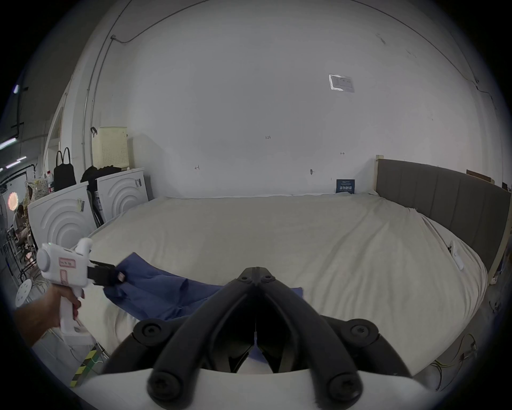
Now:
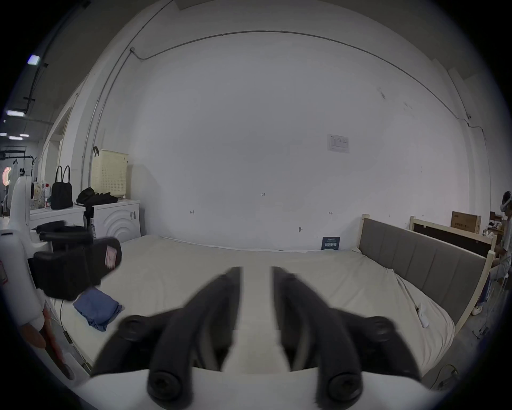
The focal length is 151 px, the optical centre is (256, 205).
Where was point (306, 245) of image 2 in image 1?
[320, 188]
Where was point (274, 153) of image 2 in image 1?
[275, 95]
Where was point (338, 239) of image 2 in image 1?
[352, 181]
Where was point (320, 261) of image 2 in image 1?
[337, 201]
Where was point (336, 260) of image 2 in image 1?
[353, 200]
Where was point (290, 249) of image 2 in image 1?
[302, 194]
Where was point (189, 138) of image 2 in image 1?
[186, 96]
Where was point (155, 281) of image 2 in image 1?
[158, 232]
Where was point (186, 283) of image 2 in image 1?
[190, 228]
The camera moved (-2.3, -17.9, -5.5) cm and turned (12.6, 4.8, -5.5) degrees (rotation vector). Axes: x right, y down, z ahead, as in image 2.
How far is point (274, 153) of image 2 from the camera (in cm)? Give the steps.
Same point in image 1: (275, 95)
Lens distortion: too large to triangulate
Depth ≈ 124.6 cm
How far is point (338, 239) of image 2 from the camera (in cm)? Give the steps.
Same point in image 1: (352, 181)
Lens distortion: too large to triangulate
Depth ≈ 125.6 cm
